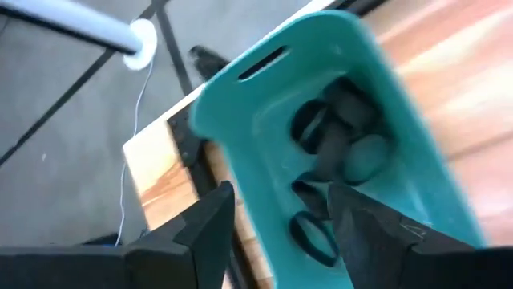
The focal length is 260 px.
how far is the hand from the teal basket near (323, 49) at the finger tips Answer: It's 0.138 m.
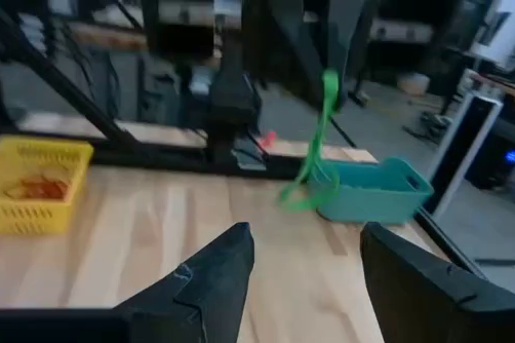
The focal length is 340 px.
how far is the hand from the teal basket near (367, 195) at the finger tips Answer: It's 0.441 m.
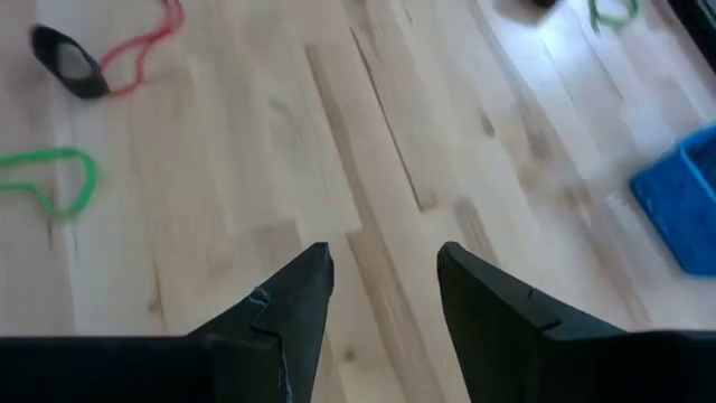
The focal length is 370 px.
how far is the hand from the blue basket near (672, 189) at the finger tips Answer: It's 0.273 m.
